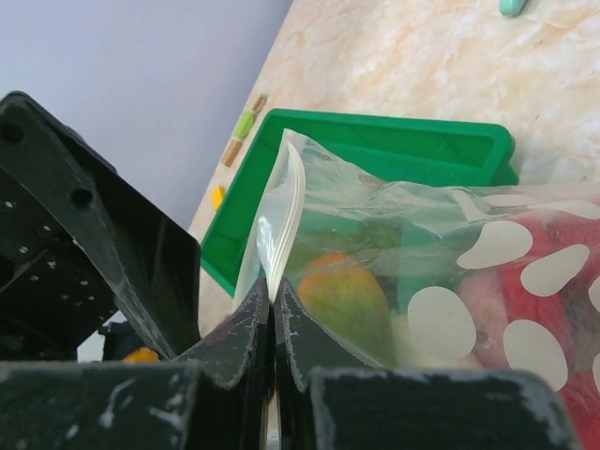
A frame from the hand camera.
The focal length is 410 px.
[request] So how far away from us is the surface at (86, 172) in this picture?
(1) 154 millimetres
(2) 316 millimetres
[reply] 1
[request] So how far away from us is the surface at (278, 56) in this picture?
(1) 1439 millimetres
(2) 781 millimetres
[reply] 2
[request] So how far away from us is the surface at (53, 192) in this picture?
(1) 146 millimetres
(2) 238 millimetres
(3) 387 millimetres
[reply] 1
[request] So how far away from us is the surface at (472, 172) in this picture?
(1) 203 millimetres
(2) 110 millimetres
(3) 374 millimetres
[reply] 3
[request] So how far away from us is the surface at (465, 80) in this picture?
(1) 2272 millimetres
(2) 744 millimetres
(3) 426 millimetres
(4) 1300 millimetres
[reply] 3
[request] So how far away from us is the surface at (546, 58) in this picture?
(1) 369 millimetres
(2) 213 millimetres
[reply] 1
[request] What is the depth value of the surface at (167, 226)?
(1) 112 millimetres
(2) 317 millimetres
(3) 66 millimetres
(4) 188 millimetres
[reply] 4
